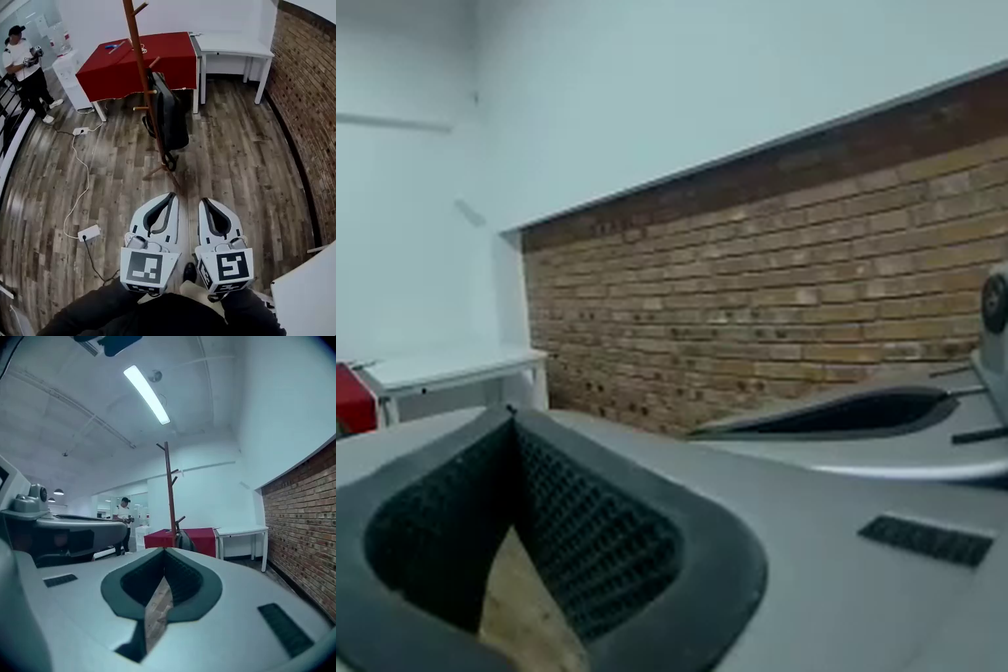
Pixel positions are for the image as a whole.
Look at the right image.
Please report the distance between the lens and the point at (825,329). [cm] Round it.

Around 129 cm.

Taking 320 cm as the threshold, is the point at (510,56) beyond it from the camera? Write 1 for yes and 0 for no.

0

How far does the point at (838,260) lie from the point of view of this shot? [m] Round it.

Around 1.22 m.

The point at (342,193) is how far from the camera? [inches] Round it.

Around 57 in.

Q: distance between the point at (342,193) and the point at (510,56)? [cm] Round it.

Around 123 cm.

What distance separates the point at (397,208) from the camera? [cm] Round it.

Around 169 cm.

